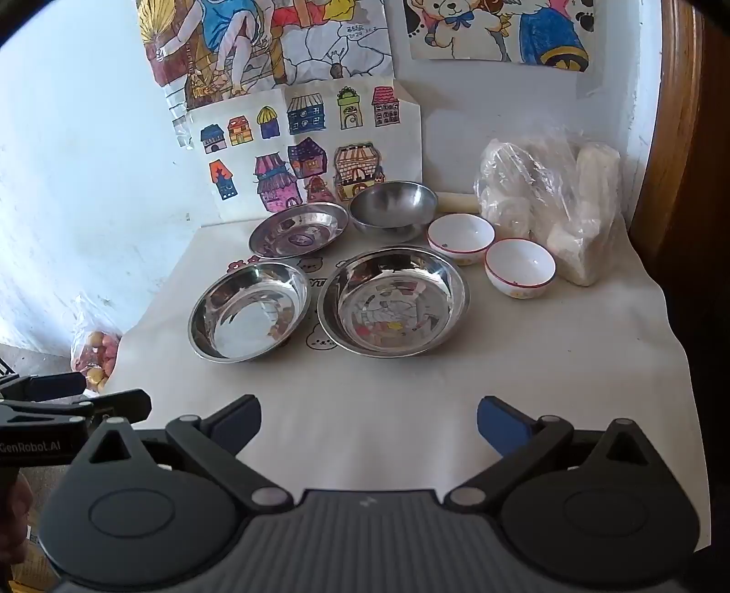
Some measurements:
The camera sees the spot at pixel (x=137, y=325) at a depth of 0.449 metres.
Ranking the spot at pixel (x=80, y=284) and the spot at pixel (x=445, y=441) by depth, the farther comes out as the spot at pixel (x=80, y=284).
The picture puts the spot at pixel (x=403, y=154) at a depth of 0.463 metres.
The estimated depth of the spot at pixel (x=384, y=142) from the camera is 0.453 metres.
The distance from the spot at pixel (x=123, y=232) to the spot at pixel (x=445, y=441) is 0.807 metres.
From where the picture was taken, the spot at pixel (x=440, y=455) is about 0.274 metres away.
The Euclidean distance from the spot at pixel (x=440, y=455) to the spot at pixel (x=384, y=142) measures 0.425 metres.
Along the camera's viewing axis, the spot at pixel (x=123, y=232) is 0.630 metres out.
